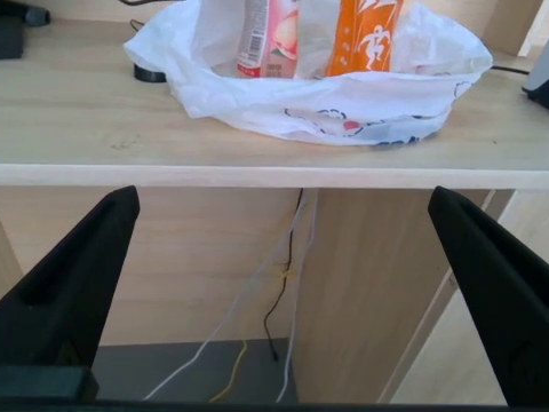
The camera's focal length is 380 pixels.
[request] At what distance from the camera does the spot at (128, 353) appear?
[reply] approx. 111.6 cm
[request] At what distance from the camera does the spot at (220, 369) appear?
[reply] approx. 110.8 cm
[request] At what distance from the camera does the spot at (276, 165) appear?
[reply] approx. 29.1 cm
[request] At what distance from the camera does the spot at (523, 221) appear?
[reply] approx. 36.4 cm
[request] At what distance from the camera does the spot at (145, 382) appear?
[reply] approx. 106.4 cm
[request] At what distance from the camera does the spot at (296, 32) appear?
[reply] approx. 39.0 cm
